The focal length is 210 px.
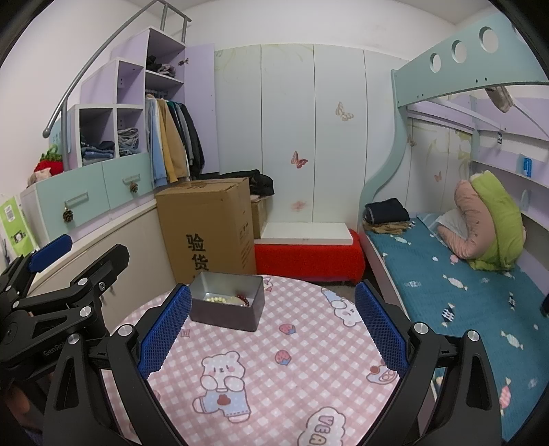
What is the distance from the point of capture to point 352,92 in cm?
127.1

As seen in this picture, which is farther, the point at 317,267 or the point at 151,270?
the point at 317,267

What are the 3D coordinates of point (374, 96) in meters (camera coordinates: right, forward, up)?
(0.799, 1.247, 1.009)

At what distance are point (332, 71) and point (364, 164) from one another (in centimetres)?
77.6

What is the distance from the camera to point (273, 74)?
130.5 centimetres

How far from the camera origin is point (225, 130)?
152.6cm

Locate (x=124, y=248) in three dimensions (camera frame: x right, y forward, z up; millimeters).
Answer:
(-105, 126, -15)

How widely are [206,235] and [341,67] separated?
5.051 feet

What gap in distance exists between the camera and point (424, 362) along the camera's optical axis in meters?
0.047

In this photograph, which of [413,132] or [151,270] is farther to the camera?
[413,132]

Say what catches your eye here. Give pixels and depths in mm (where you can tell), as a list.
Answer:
- pink checked cloth (274, 370): 289 mm
- white bead string (215, 299)
- dark red bead bracelet (243, 298)
- teal sheet (463, 284)

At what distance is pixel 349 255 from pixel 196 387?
52.11 inches

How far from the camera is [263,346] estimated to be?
338 millimetres

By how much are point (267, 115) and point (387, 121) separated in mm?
939

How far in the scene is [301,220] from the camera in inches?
68.47

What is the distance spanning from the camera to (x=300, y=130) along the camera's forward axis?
4.787 ft

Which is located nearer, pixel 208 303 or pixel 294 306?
pixel 208 303

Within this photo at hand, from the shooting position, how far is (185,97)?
4.452ft
